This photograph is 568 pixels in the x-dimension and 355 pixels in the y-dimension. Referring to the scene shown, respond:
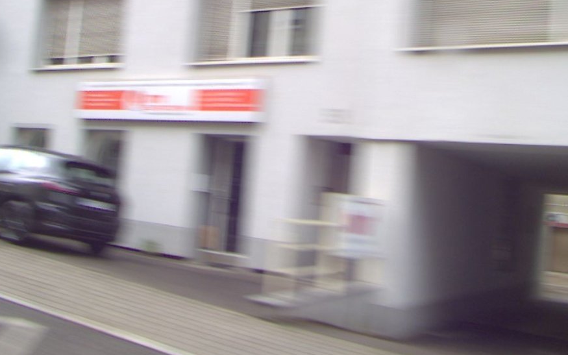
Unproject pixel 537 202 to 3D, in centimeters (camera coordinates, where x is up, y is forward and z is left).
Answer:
(-70, 1862, -741)

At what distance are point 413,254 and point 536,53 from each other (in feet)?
11.5

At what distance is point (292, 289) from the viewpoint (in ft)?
32.0

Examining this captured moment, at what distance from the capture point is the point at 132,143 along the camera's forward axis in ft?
43.2

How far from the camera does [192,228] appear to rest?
1234 centimetres

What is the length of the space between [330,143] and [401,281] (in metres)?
2.99

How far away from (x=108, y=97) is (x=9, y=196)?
377 centimetres

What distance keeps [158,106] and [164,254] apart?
9.30 ft

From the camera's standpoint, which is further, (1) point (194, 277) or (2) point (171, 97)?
(2) point (171, 97)

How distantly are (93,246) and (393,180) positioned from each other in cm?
535

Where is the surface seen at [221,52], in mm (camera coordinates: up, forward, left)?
(2370, 12607, 1213)

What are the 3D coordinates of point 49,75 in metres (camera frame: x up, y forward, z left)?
(2.23, 14.65, 5.33)

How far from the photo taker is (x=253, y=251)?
11.5m

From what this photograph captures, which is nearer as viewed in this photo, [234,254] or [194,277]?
[194,277]

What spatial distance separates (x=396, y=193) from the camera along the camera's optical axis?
981 centimetres

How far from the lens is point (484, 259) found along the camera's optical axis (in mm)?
14097

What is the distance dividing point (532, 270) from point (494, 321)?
610 cm

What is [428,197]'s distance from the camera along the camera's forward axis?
10877 mm

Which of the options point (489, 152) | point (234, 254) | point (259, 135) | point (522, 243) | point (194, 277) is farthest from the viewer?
point (522, 243)

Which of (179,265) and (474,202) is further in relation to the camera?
(474,202)

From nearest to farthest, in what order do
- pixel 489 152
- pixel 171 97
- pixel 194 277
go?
pixel 194 277 → pixel 489 152 → pixel 171 97

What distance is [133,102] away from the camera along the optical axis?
1309cm

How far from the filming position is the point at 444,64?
31.2 feet
